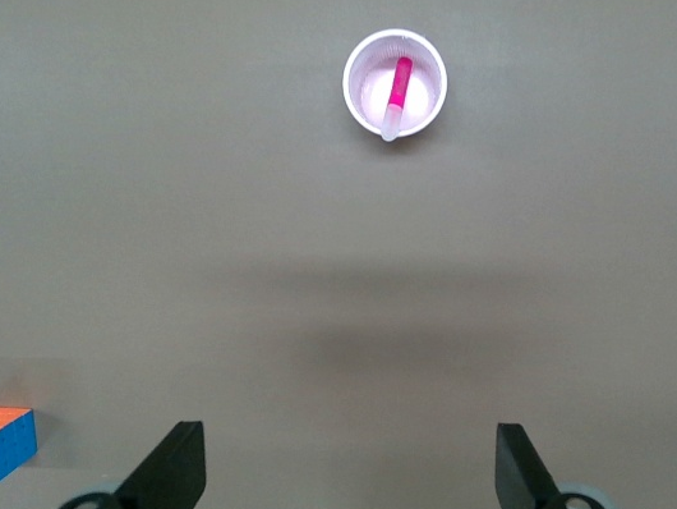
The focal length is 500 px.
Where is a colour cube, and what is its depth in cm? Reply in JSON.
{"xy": [3, 440], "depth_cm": 56.3}
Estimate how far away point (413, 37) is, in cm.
42.0
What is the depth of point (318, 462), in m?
0.598
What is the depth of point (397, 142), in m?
0.527
